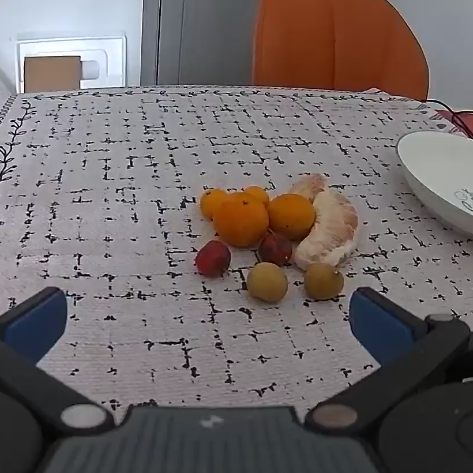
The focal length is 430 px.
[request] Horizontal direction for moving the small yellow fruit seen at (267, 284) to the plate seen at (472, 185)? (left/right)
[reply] Right.
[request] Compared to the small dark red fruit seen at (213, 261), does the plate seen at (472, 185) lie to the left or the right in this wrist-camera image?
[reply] Right.
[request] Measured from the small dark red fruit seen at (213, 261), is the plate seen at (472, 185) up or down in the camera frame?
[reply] Up.
